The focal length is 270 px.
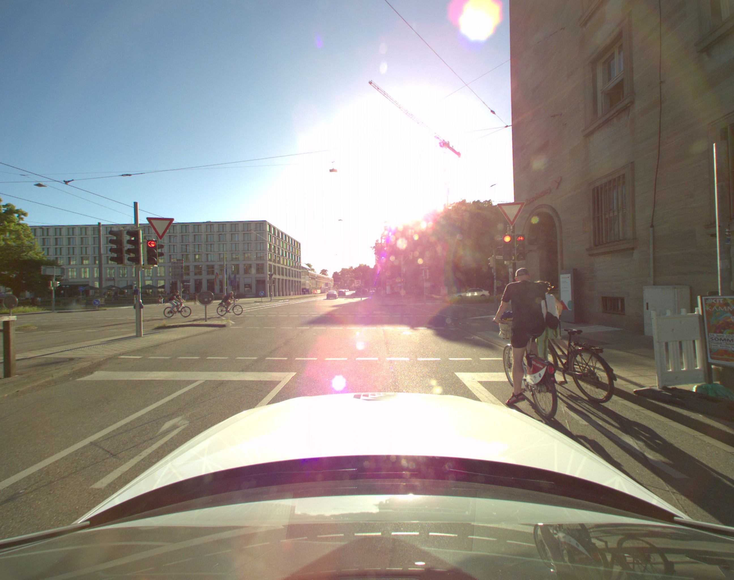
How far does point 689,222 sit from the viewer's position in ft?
21.3

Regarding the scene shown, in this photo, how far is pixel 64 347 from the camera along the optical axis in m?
7.84

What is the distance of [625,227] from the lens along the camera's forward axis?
8079 millimetres

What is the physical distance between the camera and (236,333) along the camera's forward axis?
32.7ft

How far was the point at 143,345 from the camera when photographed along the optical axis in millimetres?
7701

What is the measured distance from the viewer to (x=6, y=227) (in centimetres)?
4156

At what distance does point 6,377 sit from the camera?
4748 mm

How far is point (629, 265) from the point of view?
8008 millimetres

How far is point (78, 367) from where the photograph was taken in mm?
5543

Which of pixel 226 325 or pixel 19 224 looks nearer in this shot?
pixel 226 325

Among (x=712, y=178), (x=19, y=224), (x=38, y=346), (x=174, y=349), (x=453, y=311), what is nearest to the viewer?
(x=712, y=178)

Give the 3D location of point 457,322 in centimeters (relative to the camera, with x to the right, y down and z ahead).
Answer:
(391, 157, 1258)

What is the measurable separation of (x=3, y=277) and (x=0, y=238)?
6930mm

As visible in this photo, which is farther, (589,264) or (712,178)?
(589,264)

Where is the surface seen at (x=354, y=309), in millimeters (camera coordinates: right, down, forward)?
(-1338, 1601, 21188)

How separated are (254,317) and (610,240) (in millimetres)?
16124

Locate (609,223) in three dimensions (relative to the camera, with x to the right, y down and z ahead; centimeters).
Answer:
(771, -207, 890)

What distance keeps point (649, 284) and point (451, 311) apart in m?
11.4

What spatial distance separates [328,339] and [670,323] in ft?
24.3

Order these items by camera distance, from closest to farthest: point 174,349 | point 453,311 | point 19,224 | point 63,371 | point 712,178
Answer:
point 712,178
point 63,371
point 174,349
point 453,311
point 19,224

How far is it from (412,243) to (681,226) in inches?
1644

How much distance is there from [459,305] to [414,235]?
23348 mm

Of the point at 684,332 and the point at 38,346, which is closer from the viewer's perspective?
the point at 684,332
